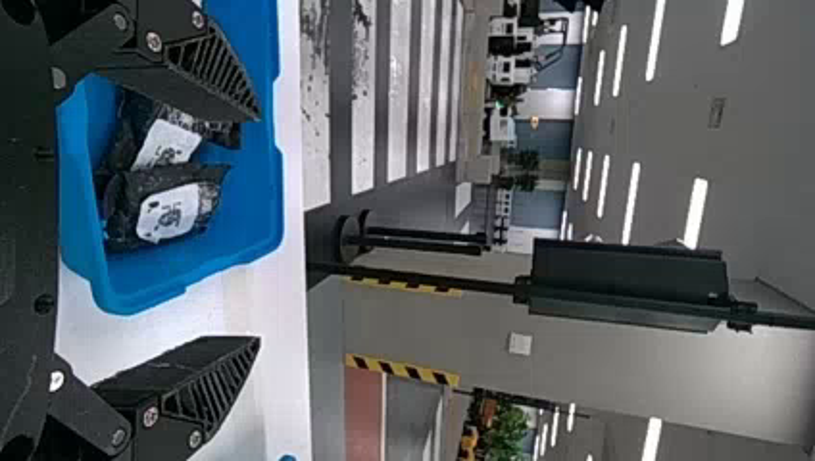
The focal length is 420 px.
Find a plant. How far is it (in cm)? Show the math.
Location: (504, 436)
Edges: (491, 430), (522, 437)
Apparent size = √((522 - 491)² + (437 - 430)²) = 32 px
Physical size ≈ 78.3 cm
Depth = focal length · physical size / apparent size = 420 · 78.3 / 32 = 1027.7 cm
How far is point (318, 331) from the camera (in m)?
2.50
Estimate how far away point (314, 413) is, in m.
2.57
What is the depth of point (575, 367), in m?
2.46
